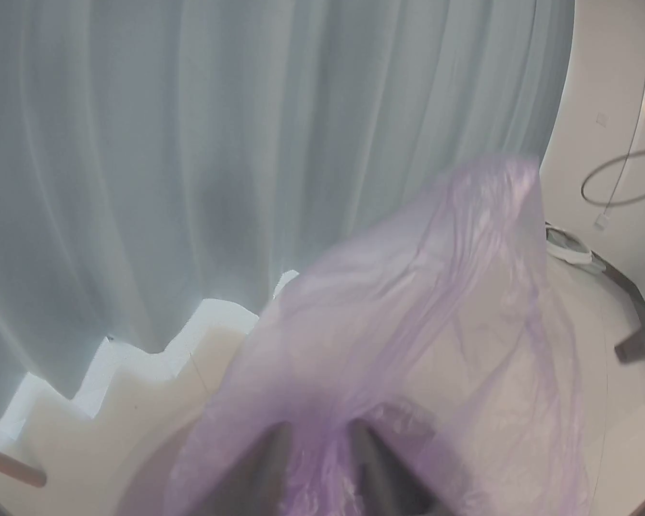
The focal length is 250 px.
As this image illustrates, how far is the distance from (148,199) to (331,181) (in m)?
0.325

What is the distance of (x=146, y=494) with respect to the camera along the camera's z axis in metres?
0.189

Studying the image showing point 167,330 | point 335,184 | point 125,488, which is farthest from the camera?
point 335,184

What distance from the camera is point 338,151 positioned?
0.455 m

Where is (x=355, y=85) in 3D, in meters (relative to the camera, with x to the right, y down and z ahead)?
(0.057, -0.299, 0.391)

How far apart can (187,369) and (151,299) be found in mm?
153

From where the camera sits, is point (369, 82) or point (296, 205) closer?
point (369, 82)

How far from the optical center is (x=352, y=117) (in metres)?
0.419

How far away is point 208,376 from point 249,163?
34.8 centimetres

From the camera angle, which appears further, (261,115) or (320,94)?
(320,94)

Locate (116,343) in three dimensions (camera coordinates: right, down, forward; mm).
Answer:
(-412, 157, 384)

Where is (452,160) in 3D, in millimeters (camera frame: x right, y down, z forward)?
(385, -298, 684)

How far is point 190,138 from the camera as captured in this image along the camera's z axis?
12.35 inches

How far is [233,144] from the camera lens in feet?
1.060

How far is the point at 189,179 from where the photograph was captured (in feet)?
1.109

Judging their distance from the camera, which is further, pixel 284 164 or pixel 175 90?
pixel 284 164

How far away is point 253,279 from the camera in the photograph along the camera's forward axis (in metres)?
0.435

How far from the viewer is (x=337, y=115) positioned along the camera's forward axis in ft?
1.384

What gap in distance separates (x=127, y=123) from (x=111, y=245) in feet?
0.462

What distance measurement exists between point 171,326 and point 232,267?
0.148m

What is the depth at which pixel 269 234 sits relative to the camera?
383mm

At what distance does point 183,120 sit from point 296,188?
0.237 meters

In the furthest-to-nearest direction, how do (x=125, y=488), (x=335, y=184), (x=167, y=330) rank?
1. (x=335, y=184)
2. (x=167, y=330)
3. (x=125, y=488)
